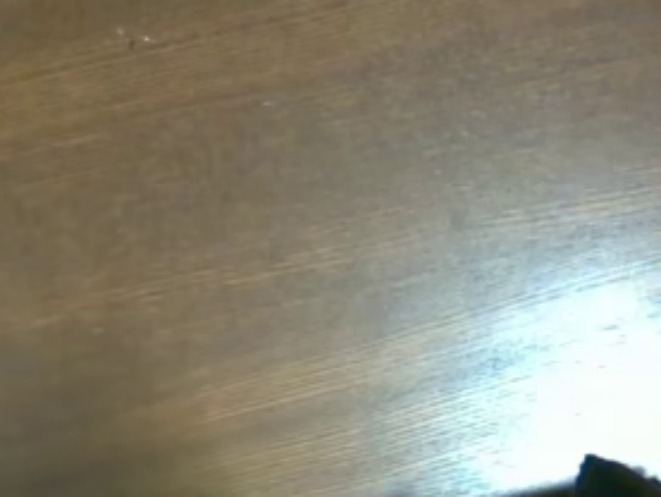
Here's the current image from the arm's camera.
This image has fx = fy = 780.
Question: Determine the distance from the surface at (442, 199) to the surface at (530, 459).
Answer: ~5 in

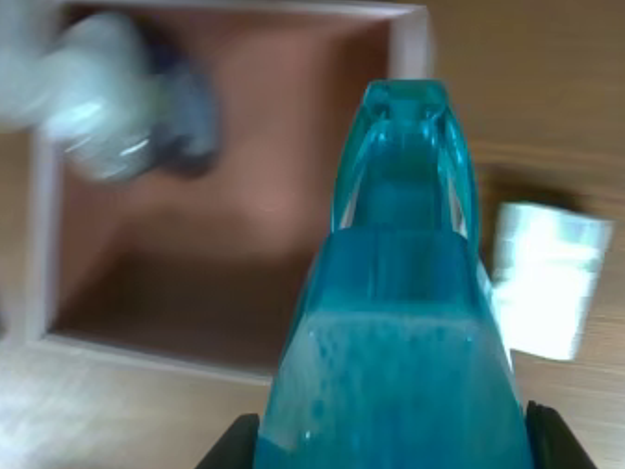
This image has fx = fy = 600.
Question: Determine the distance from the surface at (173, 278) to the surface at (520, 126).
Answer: ~10 in

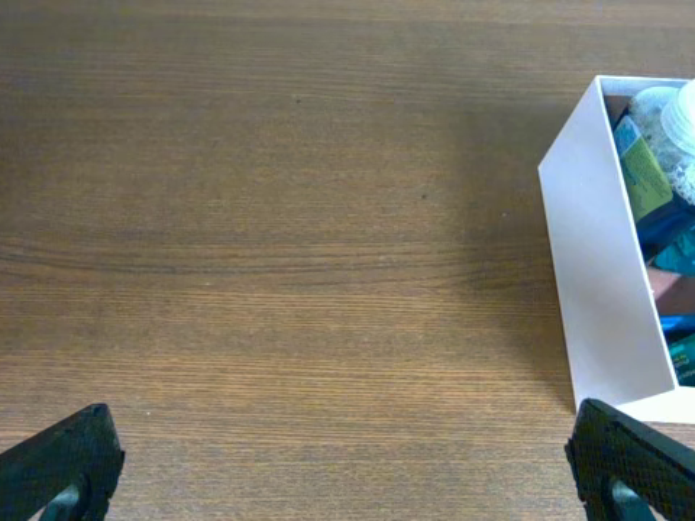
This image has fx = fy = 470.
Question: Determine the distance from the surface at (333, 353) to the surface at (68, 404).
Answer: ~6 in

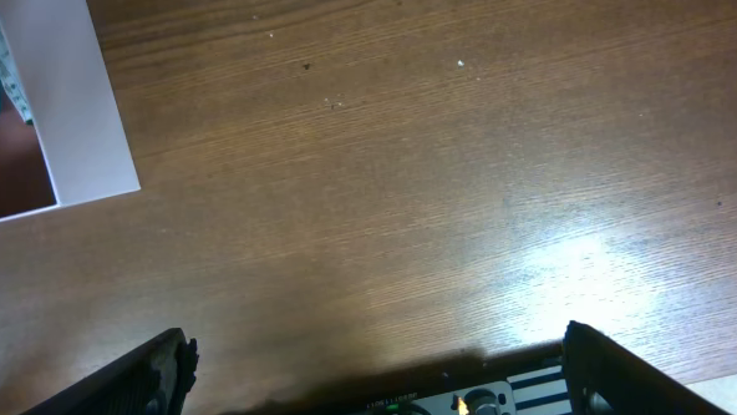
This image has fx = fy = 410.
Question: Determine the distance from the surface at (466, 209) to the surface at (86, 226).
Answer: ~13 in

